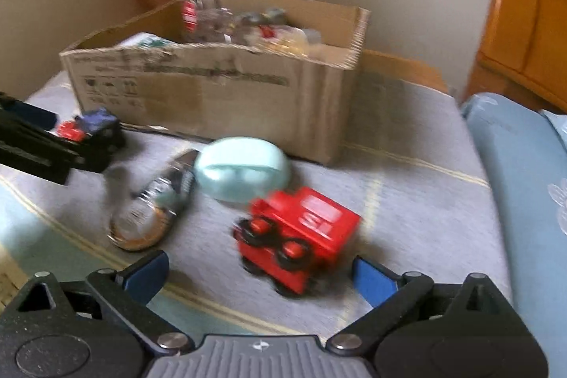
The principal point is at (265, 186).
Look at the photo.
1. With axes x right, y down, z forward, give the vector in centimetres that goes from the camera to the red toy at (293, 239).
(1.5, 2.4, 13.1)
